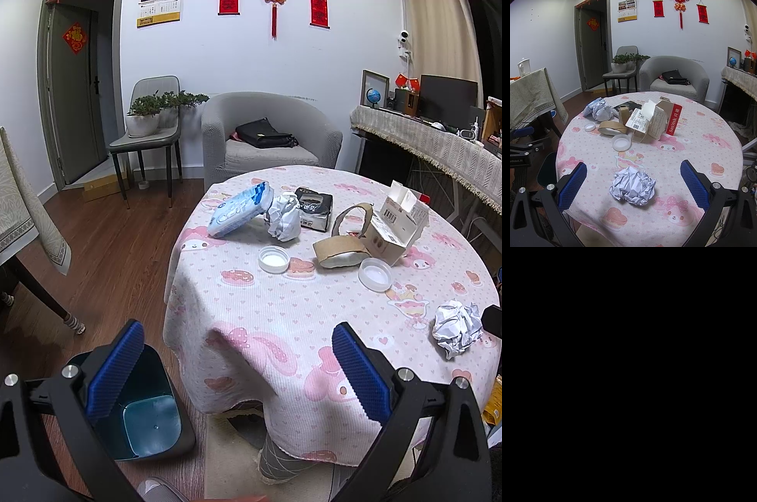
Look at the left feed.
Measured from the camera, is the blue wipes pack at (240, 211) farther than the spot at (370, 121)? Return a boolean.
false
how far the round table at (315, 332) from the open white box at (397, 228)
17.0 cm
How far off is the grey armchair at (269, 135) from the blue wipes pack at (240, 211)?
114.3 cm
Camera-to-grey armchair at (269, 135) range?
120.4 cm
What is the depth value of the dark trash bin at (145, 421)?
46.9 cm
Work out how far the open white box at (397, 228) is from the camera's viewpoint.
24.6 cm
How far from the camera would you say the spot at (318, 190) is?
38.6 cm
Please tell me whether the round table at (315, 332) or the spot at (376, 83) is farther from the camera.
the spot at (376, 83)
